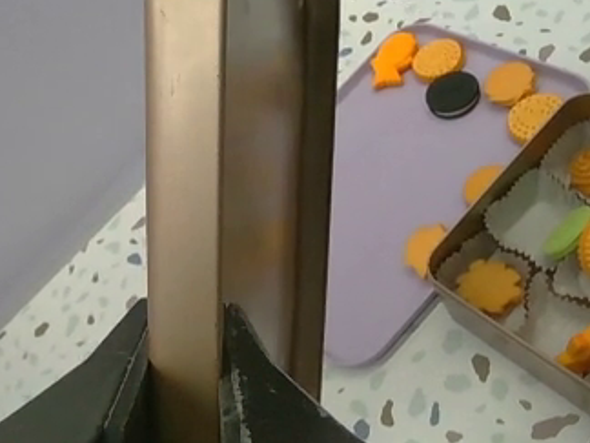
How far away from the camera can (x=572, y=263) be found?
49.9 centimetres

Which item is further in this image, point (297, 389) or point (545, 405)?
point (545, 405)

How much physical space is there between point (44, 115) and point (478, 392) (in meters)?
0.471

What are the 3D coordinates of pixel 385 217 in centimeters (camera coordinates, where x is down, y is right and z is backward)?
(-0.3, 7.4, -60.5)

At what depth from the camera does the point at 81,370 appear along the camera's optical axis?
102 mm

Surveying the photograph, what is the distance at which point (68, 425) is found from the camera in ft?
0.270

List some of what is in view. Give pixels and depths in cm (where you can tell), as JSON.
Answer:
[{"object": "purple mat", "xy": [392, 192], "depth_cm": 61.6}, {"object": "gold tin lid", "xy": [226, 84]}]

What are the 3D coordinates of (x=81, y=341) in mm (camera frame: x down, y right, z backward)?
(117, -209, -681)

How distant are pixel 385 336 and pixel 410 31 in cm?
31.7

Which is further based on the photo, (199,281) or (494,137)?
(494,137)

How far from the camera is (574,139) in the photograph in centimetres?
54.9

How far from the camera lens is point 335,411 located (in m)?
0.536

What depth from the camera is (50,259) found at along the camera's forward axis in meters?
0.764

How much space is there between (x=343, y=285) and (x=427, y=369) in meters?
0.100

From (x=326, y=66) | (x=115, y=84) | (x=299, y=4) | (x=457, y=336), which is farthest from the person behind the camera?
(x=115, y=84)

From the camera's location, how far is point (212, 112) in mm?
96

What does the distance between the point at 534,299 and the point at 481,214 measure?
0.071m

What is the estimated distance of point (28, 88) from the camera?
2.160 feet
